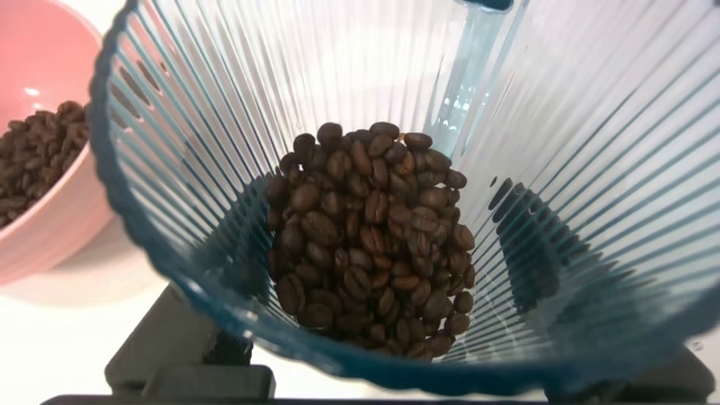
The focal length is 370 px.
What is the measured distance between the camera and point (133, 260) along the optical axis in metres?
0.193

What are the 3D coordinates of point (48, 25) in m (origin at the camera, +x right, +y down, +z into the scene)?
(-0.153, -0.090, 0.180)

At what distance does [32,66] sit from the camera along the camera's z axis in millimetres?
195

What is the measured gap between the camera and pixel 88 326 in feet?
0.584

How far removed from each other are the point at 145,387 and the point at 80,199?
0.118 metres

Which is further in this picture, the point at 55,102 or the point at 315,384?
the point at 55,102

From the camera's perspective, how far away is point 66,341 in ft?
0.574

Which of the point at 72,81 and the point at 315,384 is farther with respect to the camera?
the point at 72,81

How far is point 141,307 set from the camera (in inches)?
7.20

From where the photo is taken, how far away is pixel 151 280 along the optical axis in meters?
0.188

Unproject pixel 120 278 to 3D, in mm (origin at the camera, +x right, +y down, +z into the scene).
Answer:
(-123, 37, 189)

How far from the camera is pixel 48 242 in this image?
150 millimetres

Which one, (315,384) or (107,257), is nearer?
(315,384)

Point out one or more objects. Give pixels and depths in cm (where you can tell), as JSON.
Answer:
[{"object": "solid", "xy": [366, 236]}, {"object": "bowl", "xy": [45, 242], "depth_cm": 14.8}, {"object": "cup", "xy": [203, 134]}]

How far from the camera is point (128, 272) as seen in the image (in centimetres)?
19.0

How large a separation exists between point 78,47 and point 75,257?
0.107 m

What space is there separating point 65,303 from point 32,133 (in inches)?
3.72
